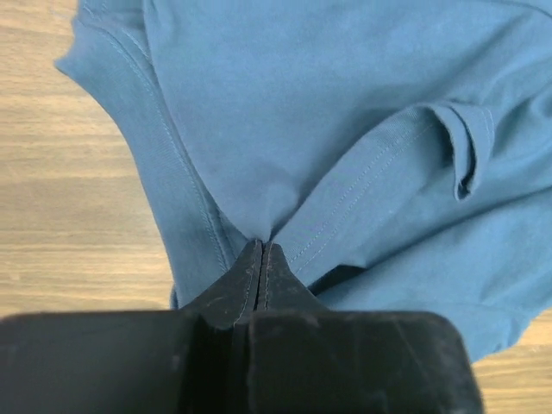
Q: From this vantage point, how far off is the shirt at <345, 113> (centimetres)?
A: About 17 centimetres.
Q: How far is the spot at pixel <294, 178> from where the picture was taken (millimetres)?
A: Close to 172 millimetres.
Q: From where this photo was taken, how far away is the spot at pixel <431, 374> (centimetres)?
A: 3 centimetres from the camera.
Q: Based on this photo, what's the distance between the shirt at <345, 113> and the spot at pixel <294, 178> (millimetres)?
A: ~43 millimetres
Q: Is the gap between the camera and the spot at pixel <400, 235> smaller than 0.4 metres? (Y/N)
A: Y.
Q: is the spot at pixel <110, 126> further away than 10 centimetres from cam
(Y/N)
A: Y.
